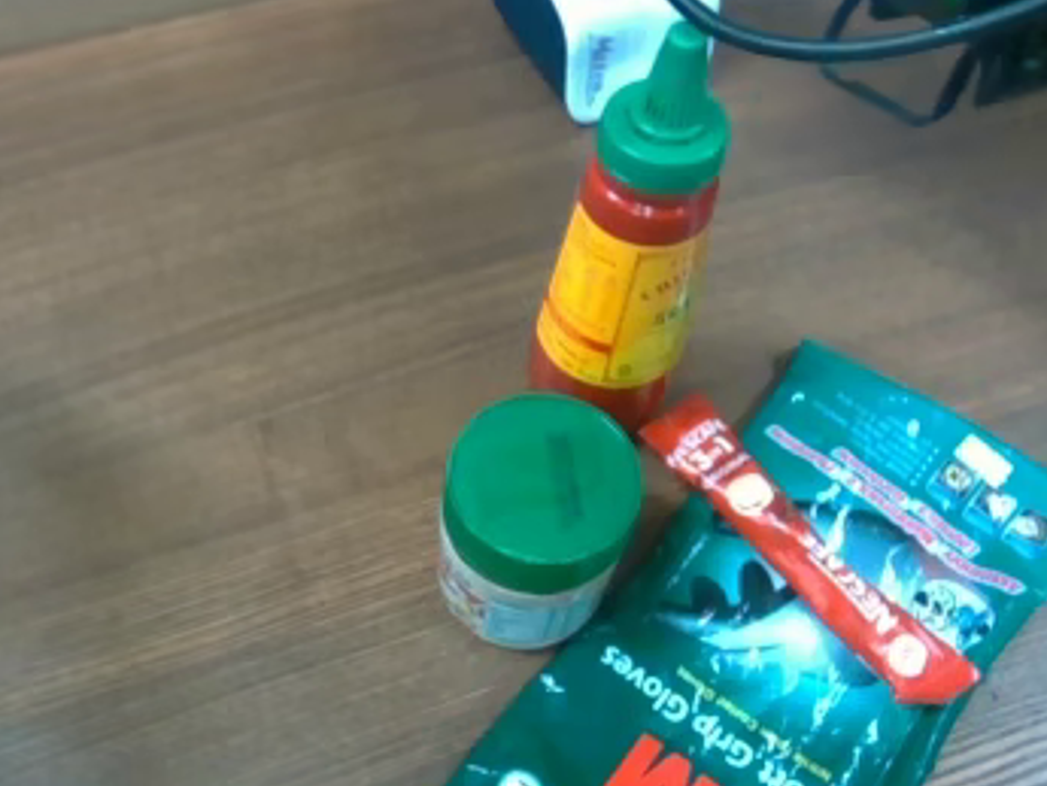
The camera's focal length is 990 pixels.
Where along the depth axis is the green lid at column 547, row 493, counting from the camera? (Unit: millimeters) roughly 324 millimeters
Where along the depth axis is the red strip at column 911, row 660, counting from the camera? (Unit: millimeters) roughly 370 millimeters
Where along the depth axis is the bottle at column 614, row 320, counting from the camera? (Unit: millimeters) roughly 357 millimeters
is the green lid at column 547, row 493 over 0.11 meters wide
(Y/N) N
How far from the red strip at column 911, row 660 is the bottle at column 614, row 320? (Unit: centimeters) roughly 17.0 centimeters
